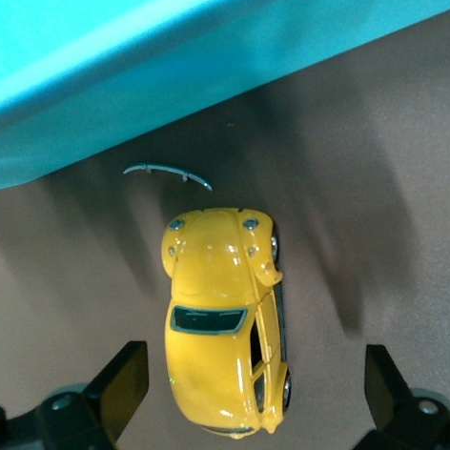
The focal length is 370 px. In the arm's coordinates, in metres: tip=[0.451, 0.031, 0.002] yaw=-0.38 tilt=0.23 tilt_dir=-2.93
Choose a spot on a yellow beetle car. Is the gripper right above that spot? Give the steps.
Yellow beetle car: pixel (225, 342)
Spot straight below the gripper: (257, 364)
Offset right in the picture ~ -0.005 m
Offset up in the picture ~ 0.024 m
Picture right, in the arm's axes = (cos(yaw), sin(yaw)) = (cos(-0.38), sin(-0.38)) = (0.929, -0.371)
Picture up, in the arm's axes = (-sin(yaw), cos(yaw)) = (0.371, 0.929)
Move = offset right * picture right + offset up * picture up = -0.005 * (0.929, -0.371) + 0.024 * (0.371, 0.929) = (0.004, 0.024) m
Target = tip + move = (0.451, 0.031) + (0.004, 0.024) = (0.455, 0.055) m
Distance to move = sqrt(0.004**2 + 0.024**2) = 0.024 m
Lined up (within 0.02 m)? 0.024 >= 0.02, so no
